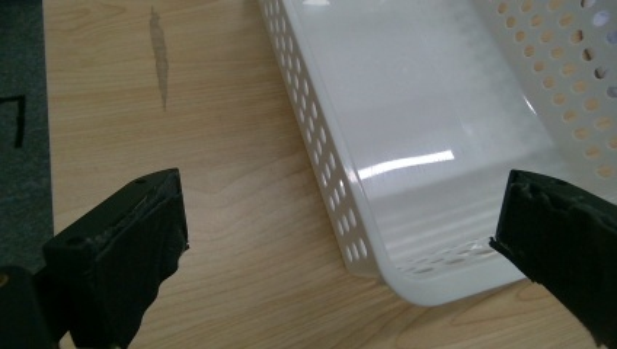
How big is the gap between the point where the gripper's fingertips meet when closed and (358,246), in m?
0.05

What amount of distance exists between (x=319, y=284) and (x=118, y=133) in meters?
0.16

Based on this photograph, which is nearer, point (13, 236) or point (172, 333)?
point (172, 333)

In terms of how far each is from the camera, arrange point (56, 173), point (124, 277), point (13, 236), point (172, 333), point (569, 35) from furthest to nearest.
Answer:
1. point (13, 236)
2. point (569, 35)
3. point (56, 173)
4. point (172, 333)
5. point (124, 277)

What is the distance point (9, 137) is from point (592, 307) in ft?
3.77

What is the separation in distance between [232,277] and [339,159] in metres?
0.10

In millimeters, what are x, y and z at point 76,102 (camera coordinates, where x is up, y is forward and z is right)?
(48, 209, -155)

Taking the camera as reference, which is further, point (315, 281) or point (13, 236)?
point (13, 236)

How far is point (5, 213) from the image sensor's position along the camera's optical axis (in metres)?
0.77

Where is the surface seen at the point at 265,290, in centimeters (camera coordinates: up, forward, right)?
(-6.8, 18.5, -2.5)

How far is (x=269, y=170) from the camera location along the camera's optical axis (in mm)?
210

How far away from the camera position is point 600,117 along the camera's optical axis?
21.7 cm

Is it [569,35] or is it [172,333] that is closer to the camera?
[172,333]

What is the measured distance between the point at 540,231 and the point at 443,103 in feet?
0.63

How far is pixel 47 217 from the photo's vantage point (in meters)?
0.78

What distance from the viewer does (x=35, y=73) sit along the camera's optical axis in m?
0.90

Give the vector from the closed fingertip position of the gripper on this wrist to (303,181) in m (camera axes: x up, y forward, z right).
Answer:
(0.003, 0.097, -0.013)

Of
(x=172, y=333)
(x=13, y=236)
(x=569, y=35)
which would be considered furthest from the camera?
(x=13, y=236)

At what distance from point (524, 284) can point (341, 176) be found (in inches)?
6.40

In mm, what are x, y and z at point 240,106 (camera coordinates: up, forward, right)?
(48, 224, -48)

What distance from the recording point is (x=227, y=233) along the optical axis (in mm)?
193

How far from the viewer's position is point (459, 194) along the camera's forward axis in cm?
22.1

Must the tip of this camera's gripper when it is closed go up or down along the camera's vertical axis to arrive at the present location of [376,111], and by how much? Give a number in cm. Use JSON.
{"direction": "up", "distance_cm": 5.5}

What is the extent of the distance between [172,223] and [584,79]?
0.28m

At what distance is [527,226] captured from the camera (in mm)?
79

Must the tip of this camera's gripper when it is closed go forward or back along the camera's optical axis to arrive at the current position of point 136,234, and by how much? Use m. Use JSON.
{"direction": "back", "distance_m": 0.047}

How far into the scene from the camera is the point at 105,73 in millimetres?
219
